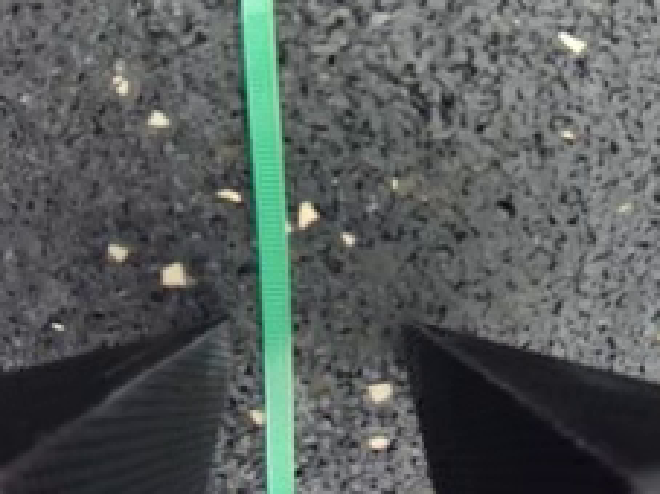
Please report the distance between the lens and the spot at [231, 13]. In this image, the depth of the spot at [231, 13] is roughly 10.3 cm.
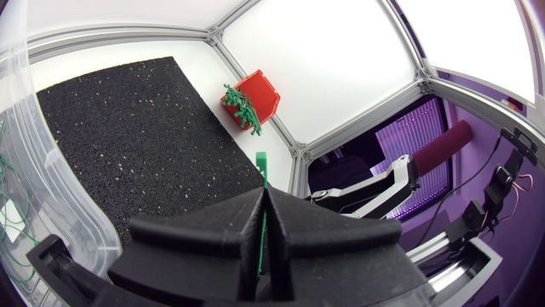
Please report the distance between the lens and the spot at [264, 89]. In this image, the depth of the spot at [264, 89] is roughly 73.2 cm.
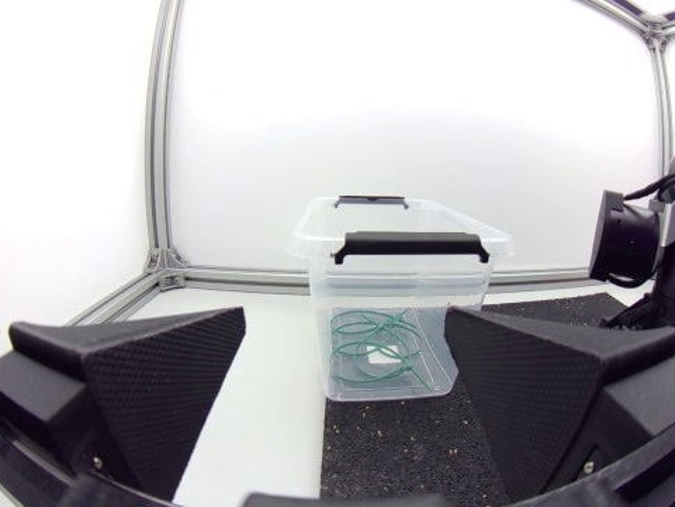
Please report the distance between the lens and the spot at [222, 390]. In this image, the depth of the spot at [222, 390] is roughly 32.6 cm.
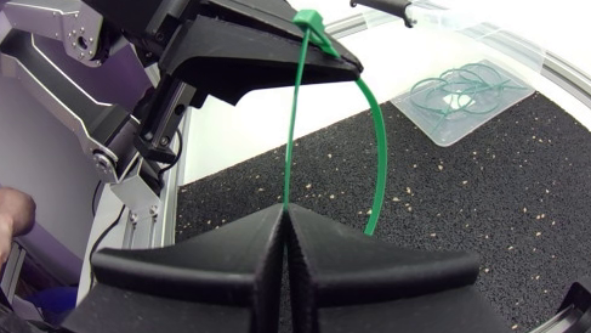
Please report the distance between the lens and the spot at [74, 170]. In this image, the depth of the spot at [74, 170] is roughly 119.3 cm.
